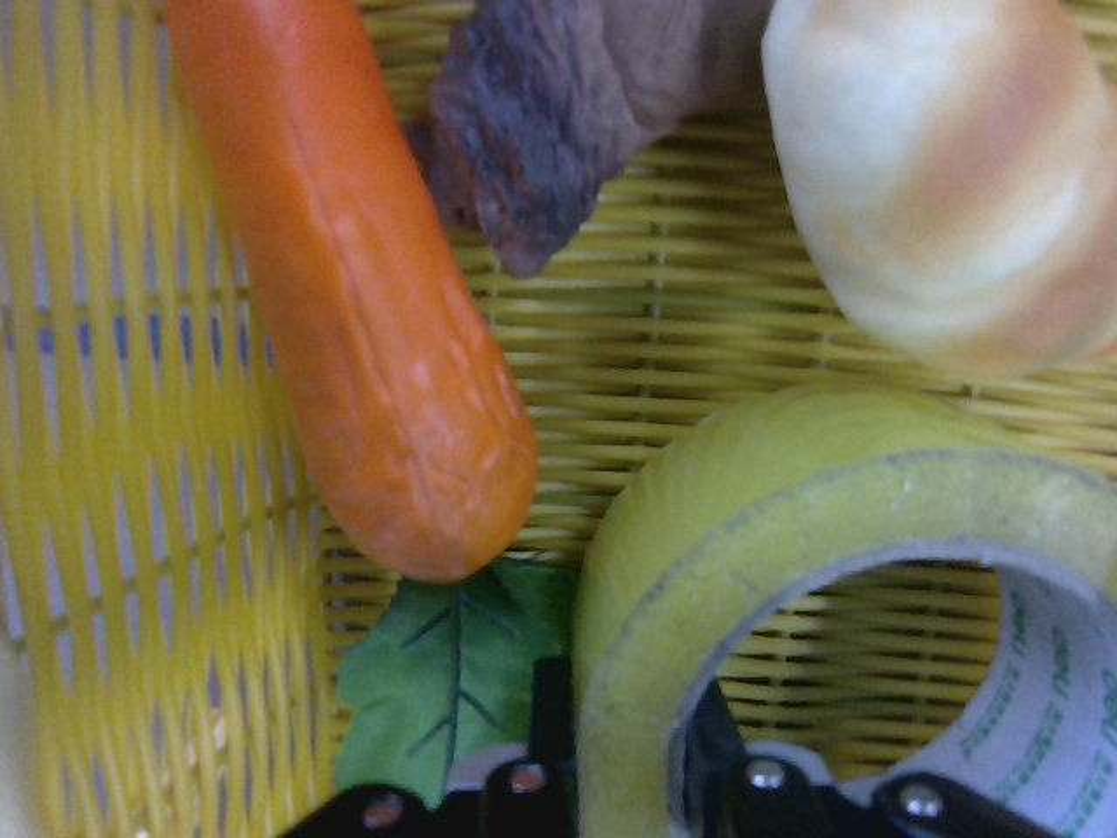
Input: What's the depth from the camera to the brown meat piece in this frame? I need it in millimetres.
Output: about 125 mm
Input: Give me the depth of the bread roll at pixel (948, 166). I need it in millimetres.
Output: about 109 mm
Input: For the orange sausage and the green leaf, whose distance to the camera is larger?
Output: the green leaf
